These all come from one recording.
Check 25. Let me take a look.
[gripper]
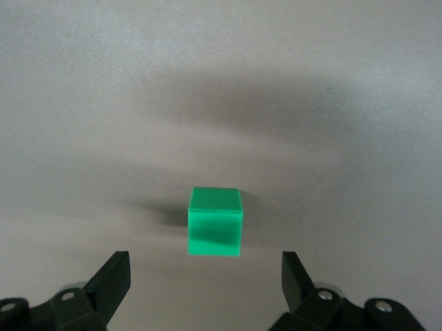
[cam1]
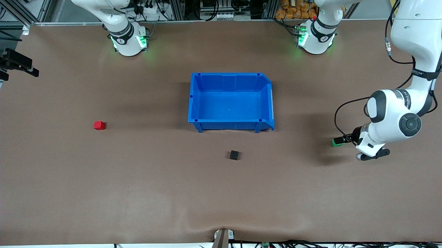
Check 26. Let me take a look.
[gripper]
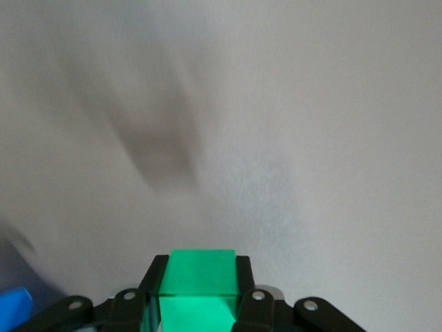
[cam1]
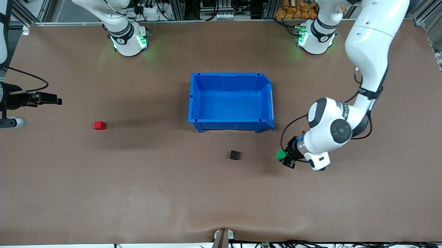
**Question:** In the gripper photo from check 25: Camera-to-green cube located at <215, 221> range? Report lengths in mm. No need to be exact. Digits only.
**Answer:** 160

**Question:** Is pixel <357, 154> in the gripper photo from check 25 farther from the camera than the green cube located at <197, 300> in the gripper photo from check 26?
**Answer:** Yes.

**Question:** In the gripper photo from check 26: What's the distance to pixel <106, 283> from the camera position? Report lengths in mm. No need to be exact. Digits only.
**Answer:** 248

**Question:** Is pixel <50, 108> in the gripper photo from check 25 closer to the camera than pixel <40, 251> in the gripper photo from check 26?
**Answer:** Yes.

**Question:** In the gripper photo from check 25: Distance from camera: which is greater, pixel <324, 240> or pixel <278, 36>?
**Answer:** pixel <324, 240>

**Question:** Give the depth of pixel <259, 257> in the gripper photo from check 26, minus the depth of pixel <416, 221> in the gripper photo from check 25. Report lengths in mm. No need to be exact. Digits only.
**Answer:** 44

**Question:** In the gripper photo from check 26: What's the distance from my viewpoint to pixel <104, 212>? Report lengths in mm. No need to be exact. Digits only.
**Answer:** 223

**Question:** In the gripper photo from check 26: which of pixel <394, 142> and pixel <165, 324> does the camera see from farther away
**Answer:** pixel <394, 142>

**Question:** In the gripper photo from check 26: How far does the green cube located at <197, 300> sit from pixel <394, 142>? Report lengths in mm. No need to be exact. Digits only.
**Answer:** 182

